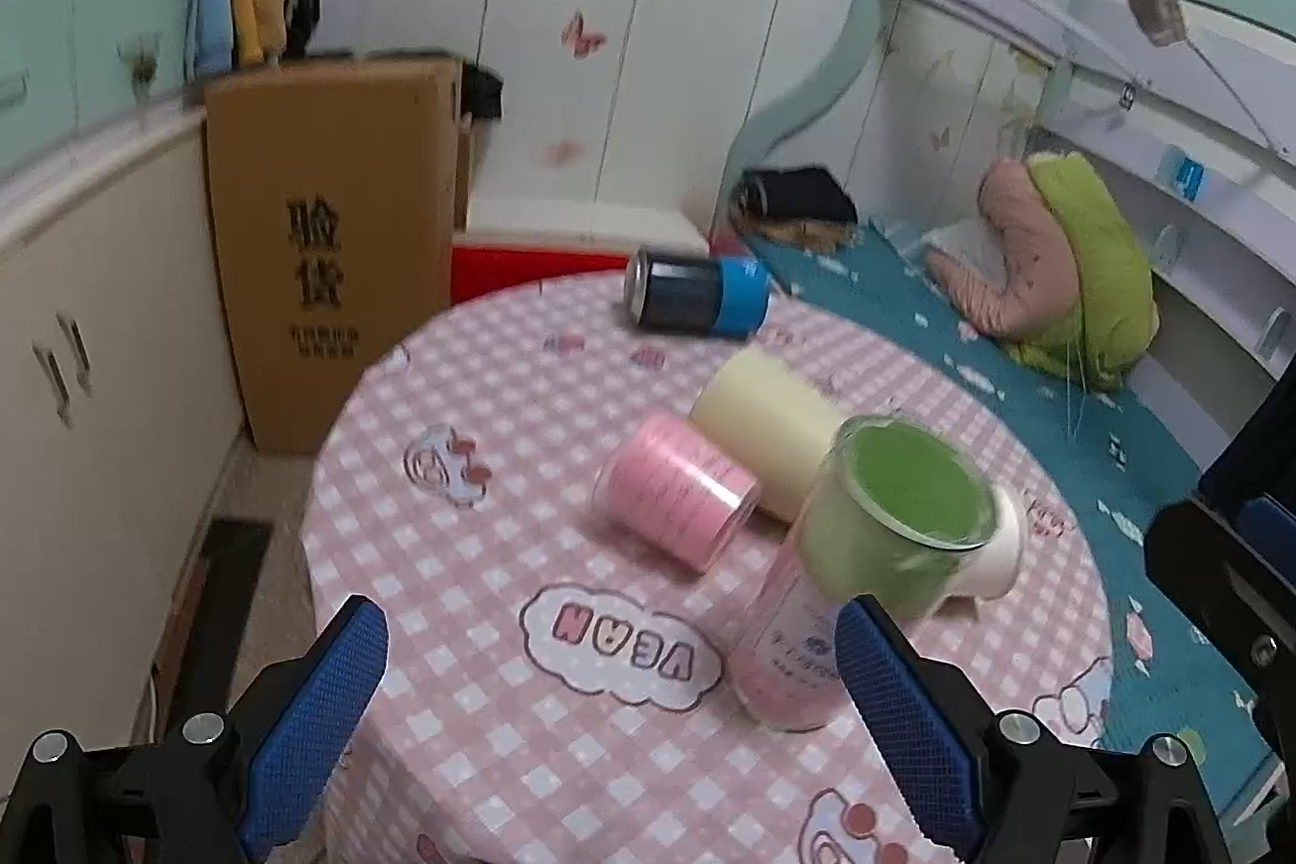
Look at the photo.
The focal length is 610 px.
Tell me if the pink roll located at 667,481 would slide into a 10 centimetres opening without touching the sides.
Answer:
Yes.
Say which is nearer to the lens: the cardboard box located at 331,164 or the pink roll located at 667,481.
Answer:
pink roll
